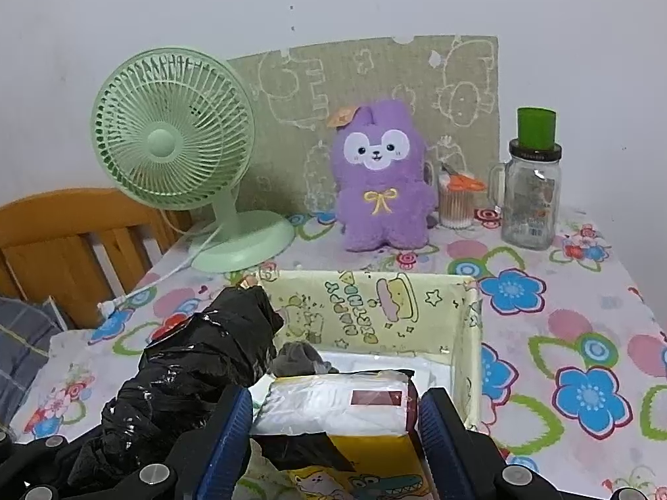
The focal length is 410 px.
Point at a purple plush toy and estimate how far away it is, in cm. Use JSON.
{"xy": [388, 201], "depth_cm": 52.6}
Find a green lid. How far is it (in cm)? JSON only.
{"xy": [537, 124], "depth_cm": 42.6}
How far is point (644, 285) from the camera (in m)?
0.644
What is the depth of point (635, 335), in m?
0.352
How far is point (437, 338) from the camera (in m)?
0.347
